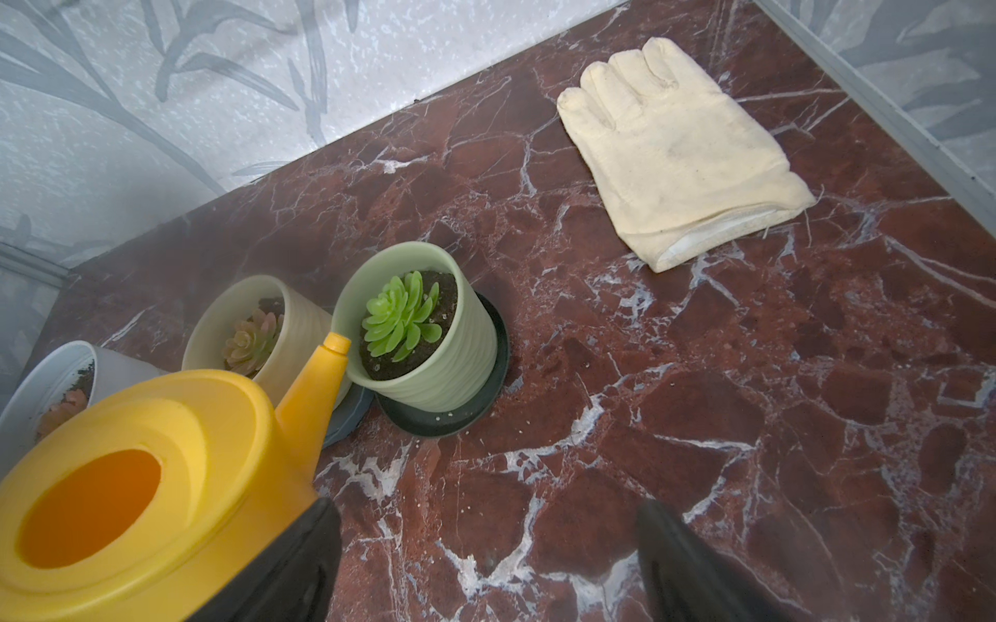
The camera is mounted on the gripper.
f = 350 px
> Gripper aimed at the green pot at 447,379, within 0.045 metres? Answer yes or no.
no
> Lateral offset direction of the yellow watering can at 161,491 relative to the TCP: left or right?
left
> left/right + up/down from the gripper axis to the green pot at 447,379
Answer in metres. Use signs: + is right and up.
-0.028, -0.057
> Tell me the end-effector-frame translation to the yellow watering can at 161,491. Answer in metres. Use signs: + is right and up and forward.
-0.125, -0.029, 0.028
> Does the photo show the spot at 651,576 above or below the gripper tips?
below
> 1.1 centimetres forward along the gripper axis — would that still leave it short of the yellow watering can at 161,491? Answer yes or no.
yes
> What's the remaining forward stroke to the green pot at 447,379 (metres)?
0.133
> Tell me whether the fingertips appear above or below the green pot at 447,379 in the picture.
below
